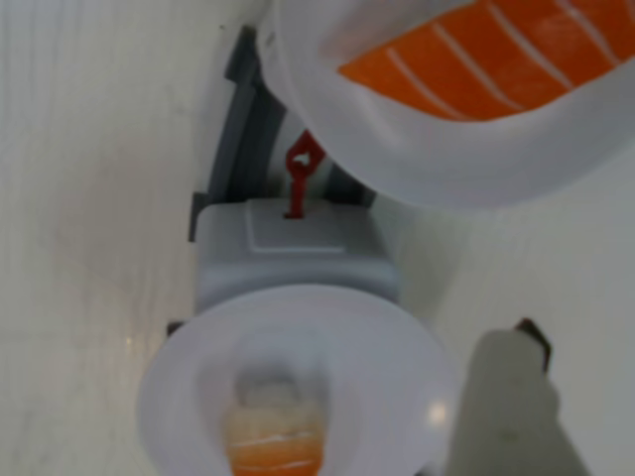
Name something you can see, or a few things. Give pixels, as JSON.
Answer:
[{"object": "red hook", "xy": [299, 174]}, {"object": "sushi", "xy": [276, 449]}]

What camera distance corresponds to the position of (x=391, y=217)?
26.7cm

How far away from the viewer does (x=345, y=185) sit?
0.257 m
